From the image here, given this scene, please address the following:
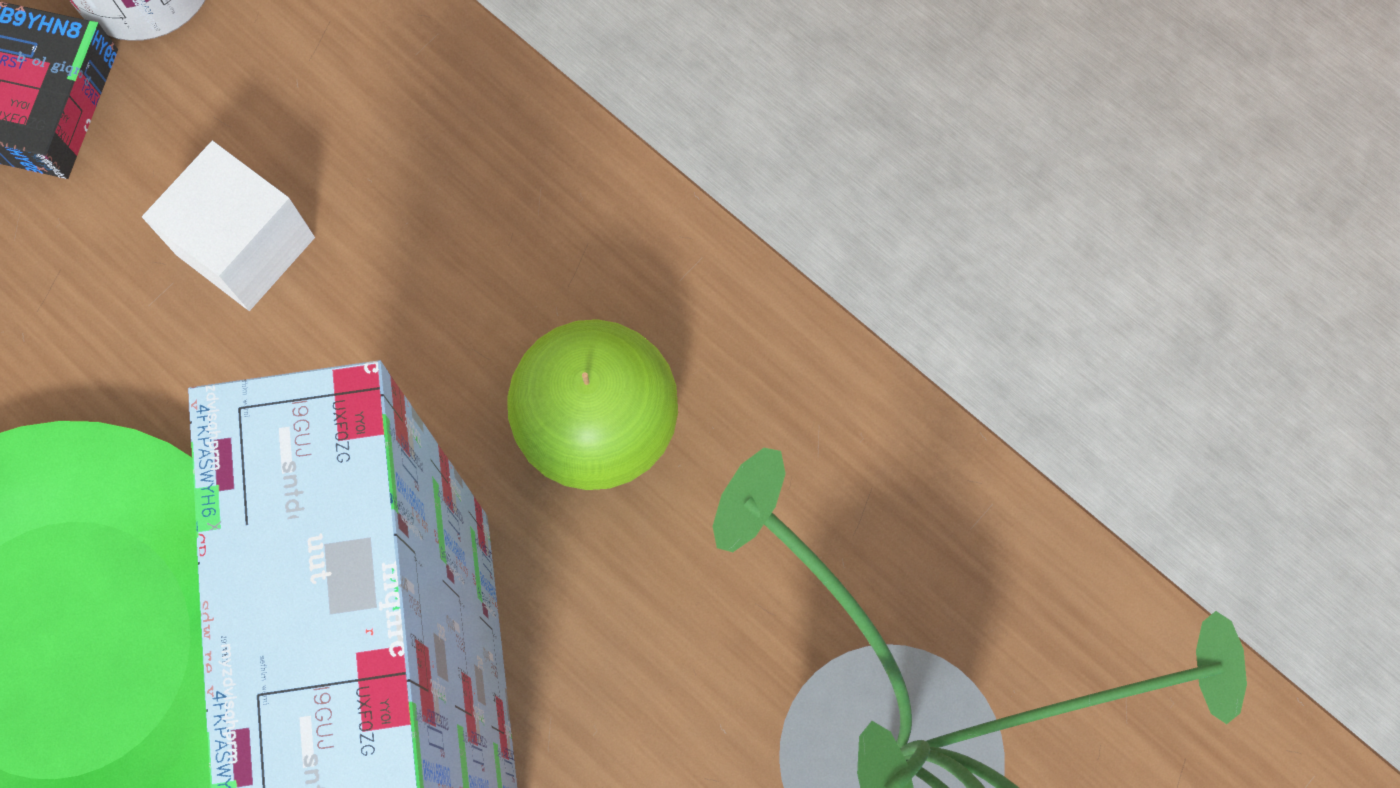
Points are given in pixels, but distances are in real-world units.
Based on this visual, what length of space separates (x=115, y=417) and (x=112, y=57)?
0.192m

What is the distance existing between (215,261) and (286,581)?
28.4cm

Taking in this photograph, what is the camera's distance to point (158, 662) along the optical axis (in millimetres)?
715

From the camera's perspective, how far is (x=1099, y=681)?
0.711m

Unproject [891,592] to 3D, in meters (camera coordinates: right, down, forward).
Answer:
(0.089, 0.092, 0.724)

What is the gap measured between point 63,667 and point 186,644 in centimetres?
5.6

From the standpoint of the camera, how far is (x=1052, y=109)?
5.273ft

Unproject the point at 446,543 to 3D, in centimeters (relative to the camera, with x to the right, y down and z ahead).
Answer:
(-9.6, 5.7, 59.2)

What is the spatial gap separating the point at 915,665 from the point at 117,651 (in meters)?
0.364

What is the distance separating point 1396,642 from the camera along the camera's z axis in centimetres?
144.9

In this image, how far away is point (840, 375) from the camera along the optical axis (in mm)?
754

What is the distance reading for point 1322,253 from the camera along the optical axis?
61.37 inches

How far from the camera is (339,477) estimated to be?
1.617 ft

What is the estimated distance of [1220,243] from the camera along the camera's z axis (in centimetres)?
156.3

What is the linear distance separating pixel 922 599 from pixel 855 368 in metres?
0.115

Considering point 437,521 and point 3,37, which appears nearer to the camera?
point 437,521

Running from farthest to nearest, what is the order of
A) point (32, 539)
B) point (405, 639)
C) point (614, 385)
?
point (32, 539)
point (614, 385)
point (405, 639)

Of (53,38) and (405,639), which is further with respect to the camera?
(53,38)

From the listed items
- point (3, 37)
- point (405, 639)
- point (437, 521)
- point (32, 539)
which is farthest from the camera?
point (3, 37)

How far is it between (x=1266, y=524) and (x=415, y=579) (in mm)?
1159

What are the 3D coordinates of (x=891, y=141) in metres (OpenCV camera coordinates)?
(0.196, -0.258, 1.599)

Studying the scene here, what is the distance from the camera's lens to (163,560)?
0.728 meters

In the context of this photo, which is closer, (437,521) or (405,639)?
(405,639)
